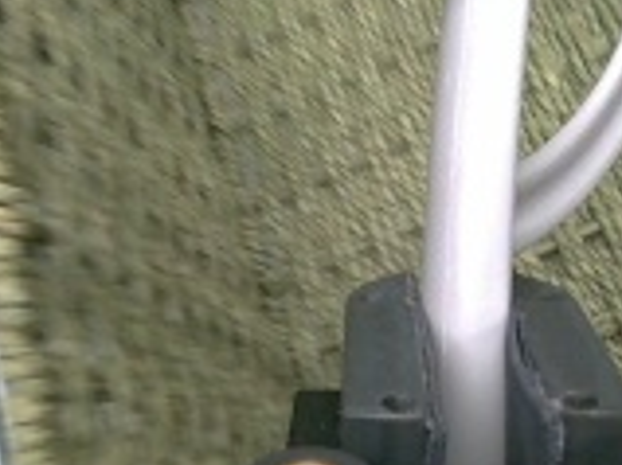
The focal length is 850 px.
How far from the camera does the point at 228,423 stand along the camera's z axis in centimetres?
17.6

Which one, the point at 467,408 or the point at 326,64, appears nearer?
the point at 467,408

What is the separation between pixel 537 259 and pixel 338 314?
0.182 ft

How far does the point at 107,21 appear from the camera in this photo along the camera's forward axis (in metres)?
0.21

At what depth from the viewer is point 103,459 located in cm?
12.9

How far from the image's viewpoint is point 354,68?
0.26 m

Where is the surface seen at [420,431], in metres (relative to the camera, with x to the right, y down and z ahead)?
(0.010, 0.018, 0.075)

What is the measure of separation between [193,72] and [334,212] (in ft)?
0.21

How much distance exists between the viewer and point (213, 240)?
218mm

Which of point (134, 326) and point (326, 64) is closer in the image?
point (134, 326)

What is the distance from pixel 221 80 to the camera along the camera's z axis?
0.27 metres

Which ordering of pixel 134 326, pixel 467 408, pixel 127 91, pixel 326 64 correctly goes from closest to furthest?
pixel 467 408
pixel 134 326
pixel 127 91
pixel 326 64

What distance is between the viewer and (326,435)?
0.08 meters

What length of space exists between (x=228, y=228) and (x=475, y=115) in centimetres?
15.0

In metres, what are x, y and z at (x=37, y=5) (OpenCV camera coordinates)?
(-0.054, -0.045, 0.176)

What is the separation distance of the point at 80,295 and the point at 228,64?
14.3 centimetres

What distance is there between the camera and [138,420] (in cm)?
14.4

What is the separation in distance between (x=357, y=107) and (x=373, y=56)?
0.054 feet

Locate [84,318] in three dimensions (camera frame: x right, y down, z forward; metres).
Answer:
(-0.037, 0.014, 0.141)

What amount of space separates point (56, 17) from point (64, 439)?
0.321ft

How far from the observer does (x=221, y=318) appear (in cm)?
20.0

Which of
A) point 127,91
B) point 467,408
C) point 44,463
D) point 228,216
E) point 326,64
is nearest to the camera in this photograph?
point 467,408

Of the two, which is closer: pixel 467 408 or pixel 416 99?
pixel 467 408
